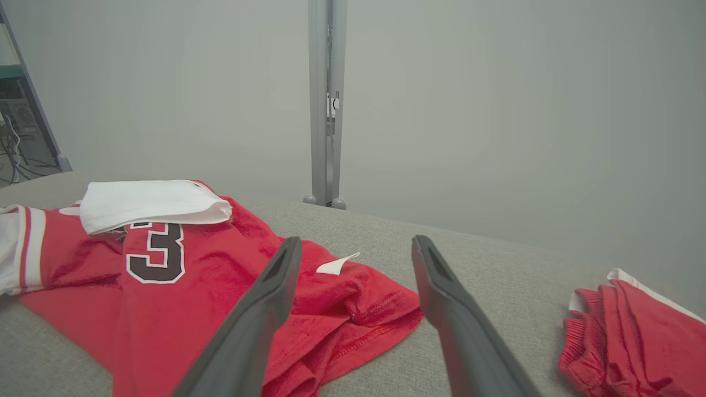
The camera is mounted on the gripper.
Operator: how far away is point (106, 113) from the camera in this shot
Robot: 778 millimetres
Operator: how far away is point (644, 50) from the camera in this shot
Robot: 420 millimetres
Operator: how far away is point (460, 300) from the camera in this shot
Robot: 74 millimetres
Operator: how far away is point (435, 22) from the camera in this shot
Robot: 488 millimetres
